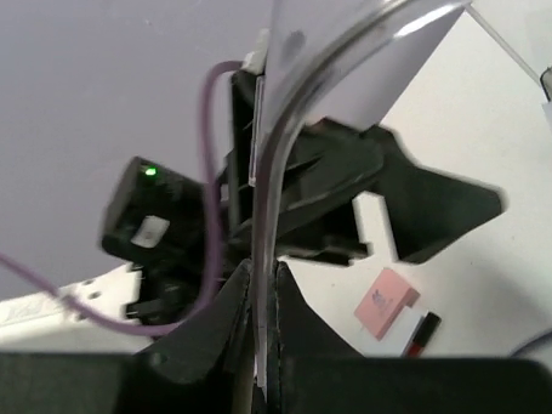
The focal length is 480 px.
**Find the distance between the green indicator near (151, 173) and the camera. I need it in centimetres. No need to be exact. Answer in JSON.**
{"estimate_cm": 31}

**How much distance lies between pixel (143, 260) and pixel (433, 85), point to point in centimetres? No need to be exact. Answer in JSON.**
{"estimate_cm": 51}

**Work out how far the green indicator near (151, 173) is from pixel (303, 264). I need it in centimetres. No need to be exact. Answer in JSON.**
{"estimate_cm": 48}

